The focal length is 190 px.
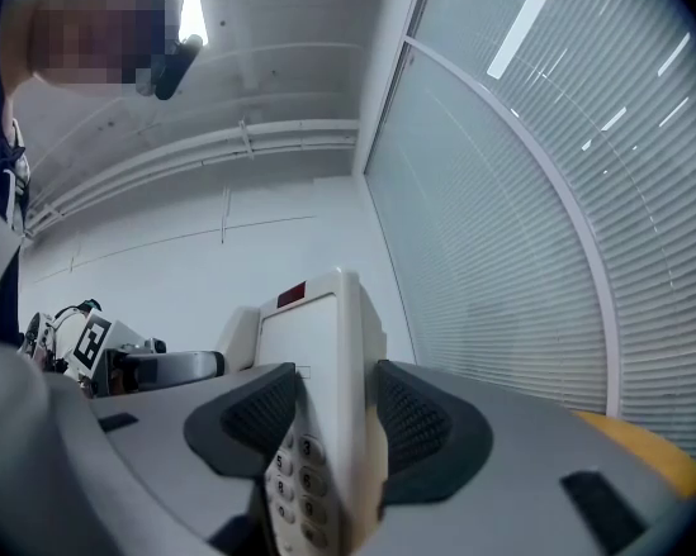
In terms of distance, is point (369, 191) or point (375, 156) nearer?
point (375, 156)

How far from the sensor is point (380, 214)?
1506 millimetres

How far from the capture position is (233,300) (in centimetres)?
143.0

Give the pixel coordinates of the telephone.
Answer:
(327, 379)

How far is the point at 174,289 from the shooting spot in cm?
136.4

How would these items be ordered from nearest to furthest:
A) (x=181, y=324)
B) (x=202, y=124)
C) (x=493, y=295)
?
(x=493, y=295), (x=181, y=324), (x=202, y=124)

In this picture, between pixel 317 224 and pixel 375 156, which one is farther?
pixel 317 224

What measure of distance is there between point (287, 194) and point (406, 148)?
129.4 cm

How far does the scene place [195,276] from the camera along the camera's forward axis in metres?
1.433

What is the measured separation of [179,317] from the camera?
130.9 cm

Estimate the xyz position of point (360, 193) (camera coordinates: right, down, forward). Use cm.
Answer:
(13.3, -84.1, 180.3)

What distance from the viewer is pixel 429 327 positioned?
3.576ft

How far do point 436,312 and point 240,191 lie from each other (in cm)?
211.4

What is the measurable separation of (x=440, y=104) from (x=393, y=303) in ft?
4.106

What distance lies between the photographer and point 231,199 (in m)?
1.715

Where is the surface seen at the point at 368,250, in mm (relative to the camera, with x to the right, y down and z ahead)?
(183, -250, 1707)

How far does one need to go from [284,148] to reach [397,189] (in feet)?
3.899

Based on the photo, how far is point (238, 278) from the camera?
4.898ft
